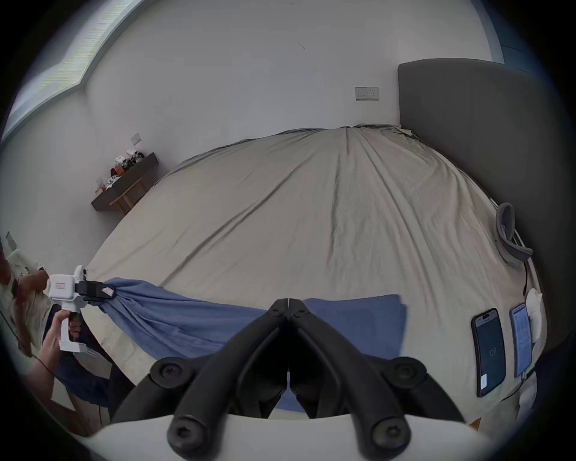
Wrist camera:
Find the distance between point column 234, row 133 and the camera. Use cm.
119.3 centimetres

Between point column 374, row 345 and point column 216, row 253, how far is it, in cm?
38.2 centimetres

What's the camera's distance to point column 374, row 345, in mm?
189 millimetres

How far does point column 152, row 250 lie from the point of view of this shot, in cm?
47.0 centimetres

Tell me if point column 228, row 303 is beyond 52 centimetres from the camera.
no

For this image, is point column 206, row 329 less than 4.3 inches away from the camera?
no

